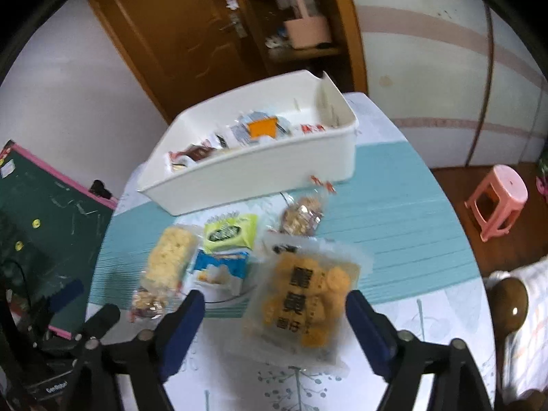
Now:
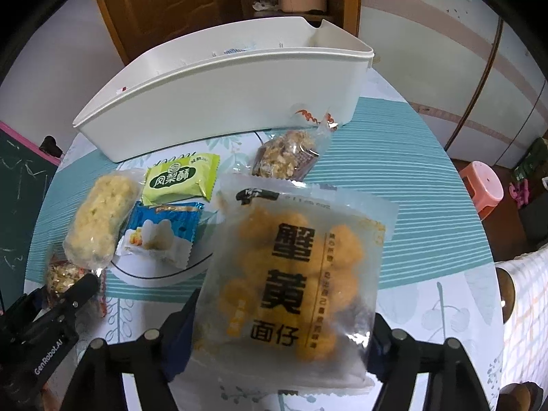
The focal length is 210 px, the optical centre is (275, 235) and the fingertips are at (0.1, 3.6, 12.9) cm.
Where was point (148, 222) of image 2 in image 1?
[211, 266]
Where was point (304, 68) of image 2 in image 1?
[306, 149]
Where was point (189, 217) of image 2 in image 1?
[239, 262]
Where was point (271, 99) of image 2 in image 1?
[288, 171]
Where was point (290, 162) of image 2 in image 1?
[302, 223]
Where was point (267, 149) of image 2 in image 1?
[287, 213]
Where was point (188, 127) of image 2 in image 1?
[231, 193]
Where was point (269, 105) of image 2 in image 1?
[287, 175]
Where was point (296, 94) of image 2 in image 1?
[305, 165]
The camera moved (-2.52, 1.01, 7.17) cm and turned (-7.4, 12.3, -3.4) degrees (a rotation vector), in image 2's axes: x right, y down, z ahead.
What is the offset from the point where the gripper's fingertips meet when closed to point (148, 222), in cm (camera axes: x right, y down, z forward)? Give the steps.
Match in image 1: (211, 266)
Lens distortion: too large to triangulate
Depth by eye ~ 13.1 cm
Right of the camera ~ -9.1 cm
Down from the camera ~ -0.9 cm
Offset = (right, down, depth) - fingertips = (-9.1, -0.9, 13.1) - (0.1, 3.6, 12.9) = (-9.2, -4.5, 0.2) cm
Would closing now pinch that exact spot? no
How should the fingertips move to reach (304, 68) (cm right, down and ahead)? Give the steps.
Match in image 1: (306, 149)
Lens distortion: too large to triangulate
Depth by eye ~ 11.8 cm
Right of the camera ~ 2.2 cm
Down from the camera ~ -12.4 cm
Offset = (right, down, depth) - fingertips = (2.2, -12.4, 11.8) - (0.1, 3.6, 12.9) = (2.1, -16.0, -1.1) cm
Would closing now pinch that exact spot? no
